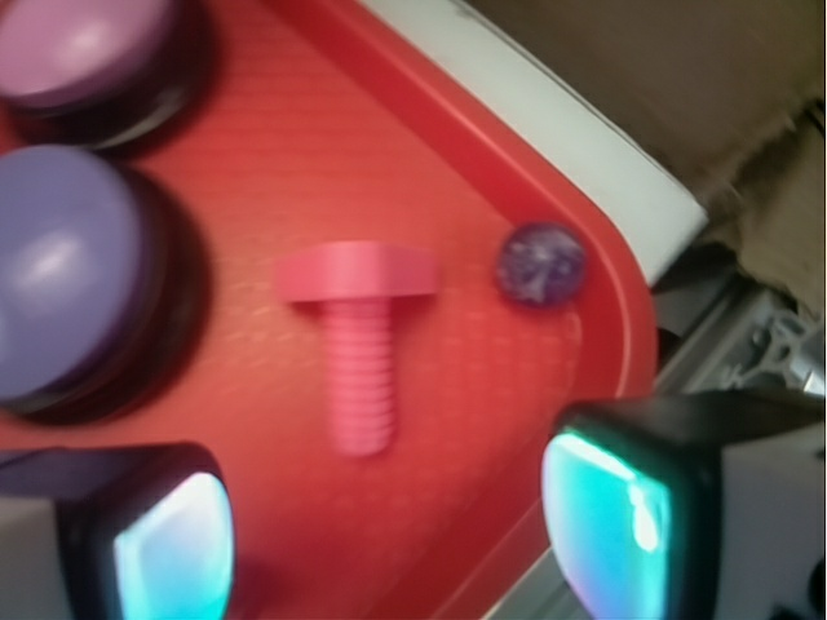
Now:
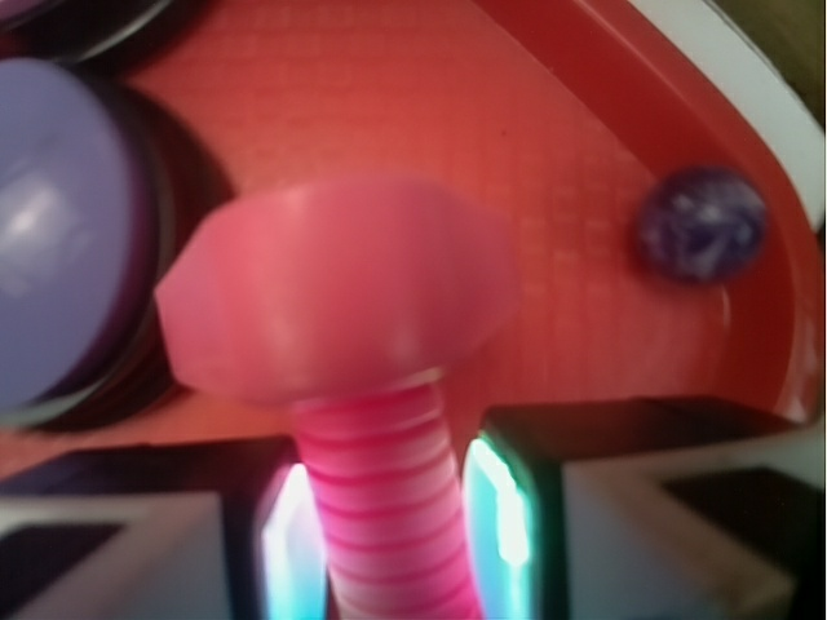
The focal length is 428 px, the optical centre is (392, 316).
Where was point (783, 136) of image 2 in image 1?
[630, 197]
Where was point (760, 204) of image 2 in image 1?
[573, 245]
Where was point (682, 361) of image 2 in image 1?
[544, 367]
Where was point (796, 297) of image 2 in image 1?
[621, 314]
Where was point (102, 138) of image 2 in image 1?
[120, 205]
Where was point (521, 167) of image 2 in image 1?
[418, 227]
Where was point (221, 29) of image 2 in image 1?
[206, 129]
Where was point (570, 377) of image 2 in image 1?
[456, 380]
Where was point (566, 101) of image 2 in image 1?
[452, 180]
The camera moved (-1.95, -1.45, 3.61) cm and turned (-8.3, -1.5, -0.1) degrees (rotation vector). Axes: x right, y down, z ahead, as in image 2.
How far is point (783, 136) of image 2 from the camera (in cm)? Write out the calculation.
Match in image 1: (630, 197)
Lens distortion: too large to triangulate
Depth ≈ 11.0 cm
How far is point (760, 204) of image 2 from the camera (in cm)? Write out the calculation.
Match in image 1: (573, 245)
Lens distortion: too large to triangulate
Depth ≈ 8.0 cm
